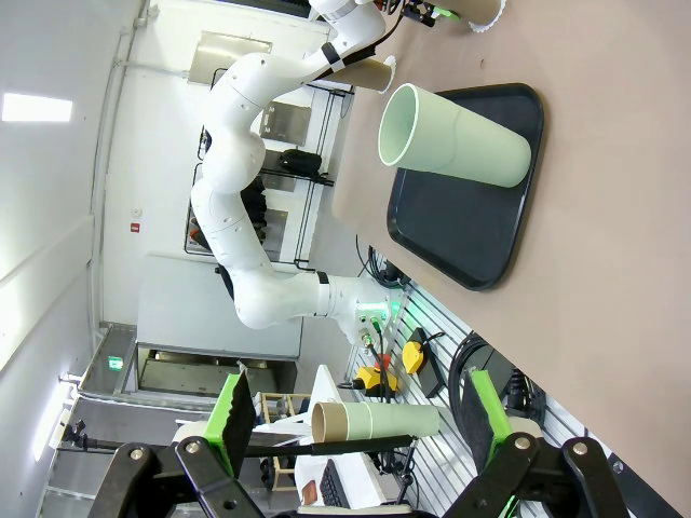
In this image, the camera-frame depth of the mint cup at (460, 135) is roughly 362 mm.
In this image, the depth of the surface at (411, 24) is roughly 732 mm.
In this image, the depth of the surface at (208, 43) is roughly 3702 mm.
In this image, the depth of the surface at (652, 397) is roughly 235 mm.
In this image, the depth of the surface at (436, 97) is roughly 359 mm.
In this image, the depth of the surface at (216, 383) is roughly 4986 mm.
